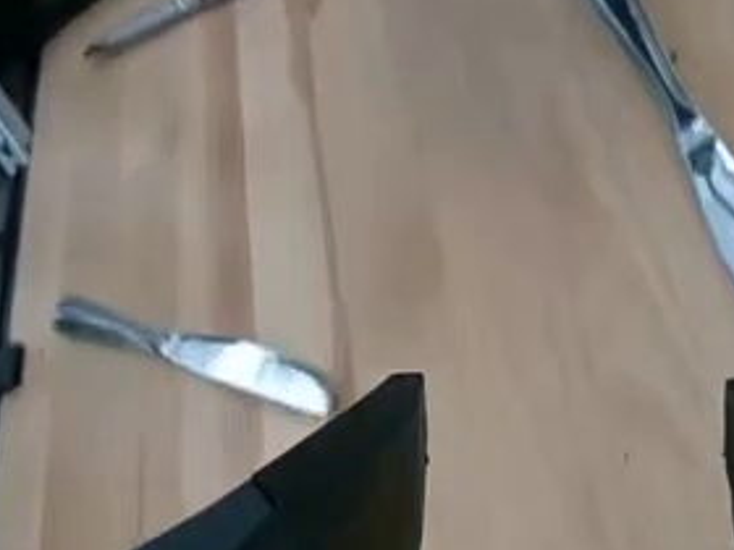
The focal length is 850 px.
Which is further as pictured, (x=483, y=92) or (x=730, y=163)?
(x=483, y=92)

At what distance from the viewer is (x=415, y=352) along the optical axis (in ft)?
1.01

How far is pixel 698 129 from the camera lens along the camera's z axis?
0.26m

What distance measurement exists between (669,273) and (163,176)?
29.8 centimetres

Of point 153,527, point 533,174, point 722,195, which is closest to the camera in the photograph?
point 722,195

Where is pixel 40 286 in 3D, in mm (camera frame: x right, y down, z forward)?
(-180, 6, 509)

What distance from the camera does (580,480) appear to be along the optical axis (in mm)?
246

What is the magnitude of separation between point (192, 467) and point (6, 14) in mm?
405

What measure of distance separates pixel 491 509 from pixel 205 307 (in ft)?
0.61

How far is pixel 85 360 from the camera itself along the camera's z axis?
44.9 cm

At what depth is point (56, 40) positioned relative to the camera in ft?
2.09

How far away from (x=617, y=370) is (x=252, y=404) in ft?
0.53

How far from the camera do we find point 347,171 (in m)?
0.37

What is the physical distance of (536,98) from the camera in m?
0.32

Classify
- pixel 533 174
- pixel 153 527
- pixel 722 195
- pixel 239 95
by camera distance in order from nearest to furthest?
1. pixel 722 195
2. pixel 533 174
3. pixel 153 527
4. pixel 239 95

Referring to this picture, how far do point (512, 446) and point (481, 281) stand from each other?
2.46 inches

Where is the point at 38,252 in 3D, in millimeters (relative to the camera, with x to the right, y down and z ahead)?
(-188, -13, 527)

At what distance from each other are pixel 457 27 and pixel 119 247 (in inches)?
8.60

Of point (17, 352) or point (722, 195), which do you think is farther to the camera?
point (17, 352)

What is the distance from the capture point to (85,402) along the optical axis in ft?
1.43

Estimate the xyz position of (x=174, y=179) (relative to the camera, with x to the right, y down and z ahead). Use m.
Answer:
(-0.098, -0.050, 0.462)

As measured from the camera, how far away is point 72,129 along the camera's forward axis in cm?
56.3
